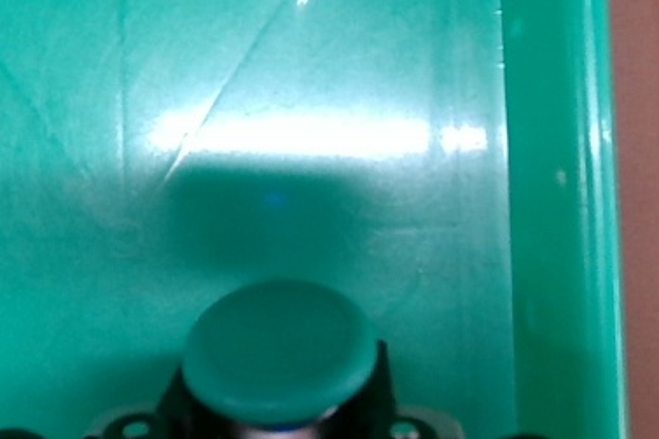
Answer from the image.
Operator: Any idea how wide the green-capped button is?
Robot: 3.7cm
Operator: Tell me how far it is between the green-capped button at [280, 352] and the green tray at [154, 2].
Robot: 10.6cm
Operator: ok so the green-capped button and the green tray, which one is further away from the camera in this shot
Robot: the green tray
